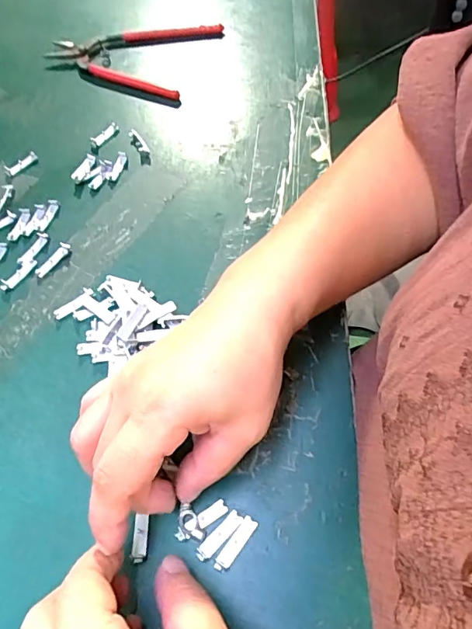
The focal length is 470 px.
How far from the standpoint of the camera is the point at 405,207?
0.878 ft

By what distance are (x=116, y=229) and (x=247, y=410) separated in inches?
7.77

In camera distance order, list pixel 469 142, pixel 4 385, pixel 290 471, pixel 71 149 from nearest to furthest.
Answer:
pixel 469 142 → pixel 290 471 → pixel 4 385 → pixel 71 149

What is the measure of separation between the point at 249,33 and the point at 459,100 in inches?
11.16

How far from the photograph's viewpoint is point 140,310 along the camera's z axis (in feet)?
1.005

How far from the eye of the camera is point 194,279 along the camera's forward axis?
1.070 ft

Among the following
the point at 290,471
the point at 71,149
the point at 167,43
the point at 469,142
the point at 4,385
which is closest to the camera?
the point at 469,142

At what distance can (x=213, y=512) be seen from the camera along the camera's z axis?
0.815ft

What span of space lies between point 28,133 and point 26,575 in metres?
0.345

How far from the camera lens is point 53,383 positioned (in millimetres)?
295

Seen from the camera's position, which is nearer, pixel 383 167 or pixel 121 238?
pixel 383 167

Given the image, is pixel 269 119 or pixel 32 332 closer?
pixel 32 332

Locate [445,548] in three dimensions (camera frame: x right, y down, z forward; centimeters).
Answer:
(6.6, 7.4, 15.0)

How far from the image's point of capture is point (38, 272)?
0.334 metres

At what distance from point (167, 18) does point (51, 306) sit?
33.8cm

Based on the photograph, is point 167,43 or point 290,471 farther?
point 167,43

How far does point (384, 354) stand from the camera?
0.779 feet

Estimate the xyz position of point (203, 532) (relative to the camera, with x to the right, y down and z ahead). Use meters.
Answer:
(-0.017, 0.112, 0.244)

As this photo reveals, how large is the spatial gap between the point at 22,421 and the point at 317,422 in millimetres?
174

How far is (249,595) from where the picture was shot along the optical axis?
0.754 ft

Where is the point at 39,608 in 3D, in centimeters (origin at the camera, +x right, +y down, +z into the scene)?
(-8.0, 12.1, 19.5)

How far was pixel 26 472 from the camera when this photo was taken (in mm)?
269

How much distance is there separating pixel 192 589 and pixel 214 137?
1.069ft
